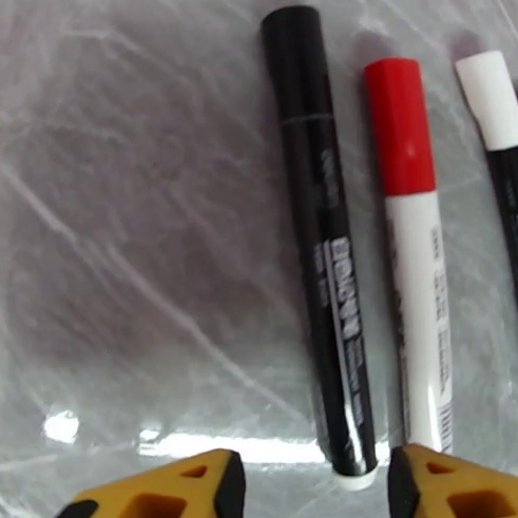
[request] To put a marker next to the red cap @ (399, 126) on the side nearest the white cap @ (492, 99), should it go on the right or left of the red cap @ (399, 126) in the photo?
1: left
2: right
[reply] 2
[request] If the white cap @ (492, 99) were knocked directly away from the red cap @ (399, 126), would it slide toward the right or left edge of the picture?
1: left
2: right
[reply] 2
